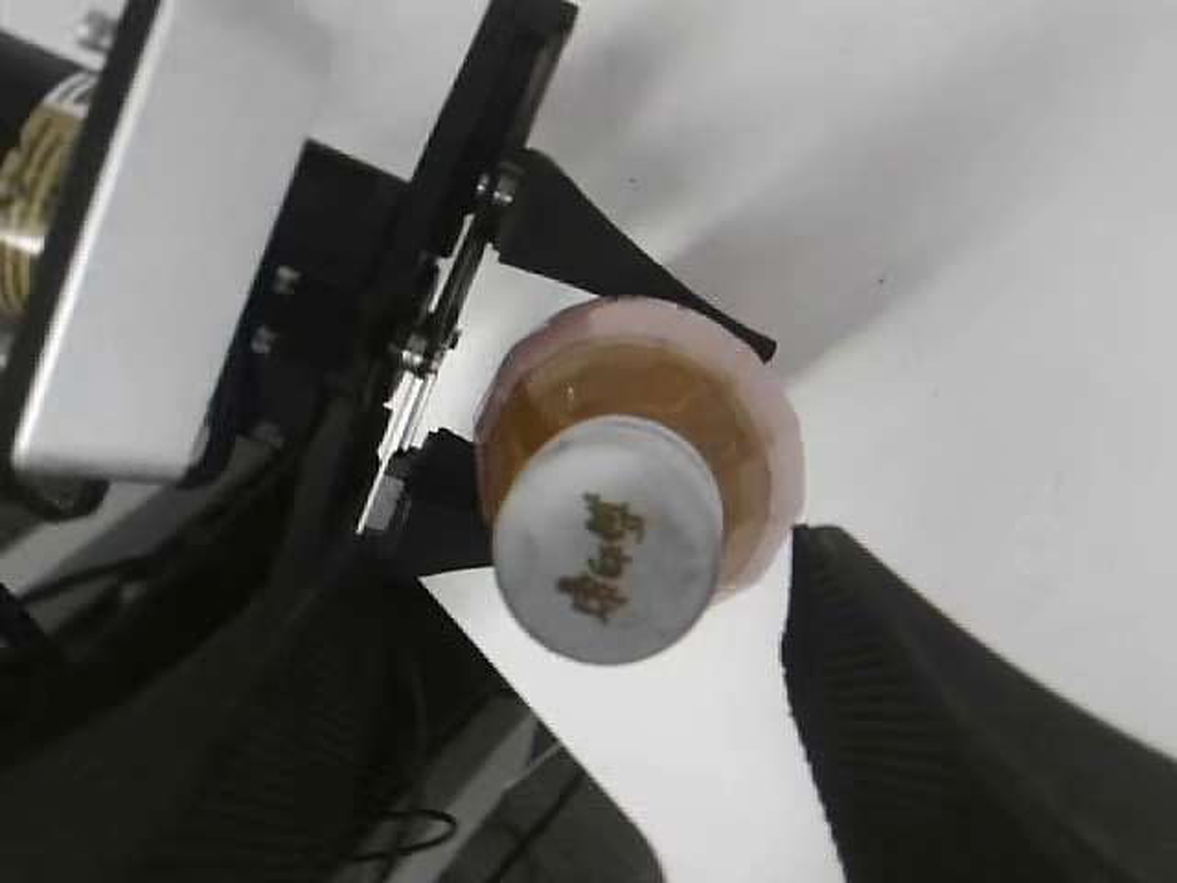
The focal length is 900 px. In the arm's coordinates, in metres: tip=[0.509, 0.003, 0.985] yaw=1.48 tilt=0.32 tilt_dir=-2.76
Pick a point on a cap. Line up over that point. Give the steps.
Cap: pixel (607, 541)
Where the gripper would land: (584, 597)
Offset right in the image ≈ 0.004 m
Offset up in the image ≈ 0.010 m
Image right, in the arm's axes = (cos(yaw), sin(yaw)) = (cos(1.48), sin(1.48)) = (0.091, 0.996)
Image up, in the arm's axes = (-sin(yaw), cos(yaw)) = (-0.996, 0.091)
Move = offset right * image right + offset up * image up = 0.004 * (0.091, 0.996) + 0.010 * (-0.996, 0.091) = (-0.010, 0.005) m
New position = tip + move = (0.509, 0.003) + (-0.010, 0.005) = (0.499, 0.008) m
Distance to move = sqrt((-0.010)^2 + 0.005^2) = 0.011 m
Lined up before the move (within 0.02 m)? 0.011 < 0.02, so yes
